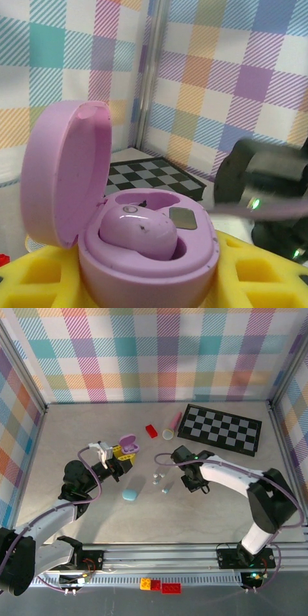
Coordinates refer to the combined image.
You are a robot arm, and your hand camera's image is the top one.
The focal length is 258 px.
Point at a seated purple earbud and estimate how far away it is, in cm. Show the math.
Pixel: (138, 233)
Edge pixels: (103, 217), (176, 242)
Size in pixels = sqrt((176 - 103)^2 + (242 - 217)^2) = 77 px
Actual size ≈ 2.0 cm
Distance from the camera = focal length * actual size / size in pixels = 258 * 2.0 / 77 = 6.7 cm
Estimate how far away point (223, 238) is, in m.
0.076
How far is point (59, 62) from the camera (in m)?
0.605
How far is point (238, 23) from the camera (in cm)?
71.1
